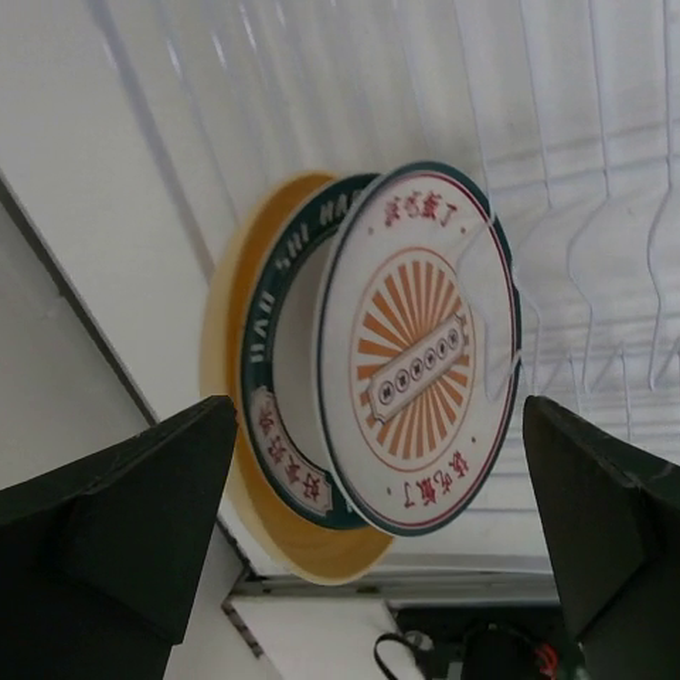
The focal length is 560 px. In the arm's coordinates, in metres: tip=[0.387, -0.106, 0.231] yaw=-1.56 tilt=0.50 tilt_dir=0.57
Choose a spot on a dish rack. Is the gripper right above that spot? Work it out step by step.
Dish rack: pixel (655, 142)
Going straight down, the gripper lands at: (475, 234)
Gap right in the image ≈ 0.087 m
Gap up in the image ≈ 0.047 m
Image right, in the arm's axes = (cos(yaw), sin(yaw)) = (cos(-1.56), sin(-1.56)) = (0.011, -1.000)
Image up, in the arm's axes = (-sin(yaw), cos(yaw)) = (1.000, 0.011)
Move = gap right * image right + gap up * image up = 0.087 * (0.011, -1.000) + 0.047 * (1.000, 0.011) = (0.048, -0.086) m
Goal = tip + move = (0.387, -0.106) + (0.048, -0.086) = (0.435, -0.192) m
Length of the move = sqrt(0.048^2 + (-0.086)^2) = 0.098 m
Lined up (within 0.02 m)? 0.098 >= 0.02, so no
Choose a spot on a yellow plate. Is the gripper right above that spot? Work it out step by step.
Yellow plate: pixel (325, 556)
Going straight down, the gripper lands at: (475, 234)
Gap right in the image ≈ -0.041 m
Gap up in the image ≈ -0.115 m
Image right, in the arm's axes = (cos(yaw), sin(yaw)) = (cos(-1.56), sin(-1.56)) = (0.011, -1.000)
Image up, in the arm's axes = (-sin(yaw), cos(yaw)) = (1.000, 0.011)
Move = gap right * image right + gap up * image up = -0.041 * (0.011, -1.000) + (-0.115) * (1.000, 0.011) = (-0.115, 0.040) m
Goal = tip + move = (0.387, -0.106) + (-0.115, 0.040) = (0.272, -0.066) m
Length of the move = sqrt((-0.115)^2 + 0.040^2) = 0.122 m
Lined up (within 0.02 m)? 0.122 >= 0.02, so no
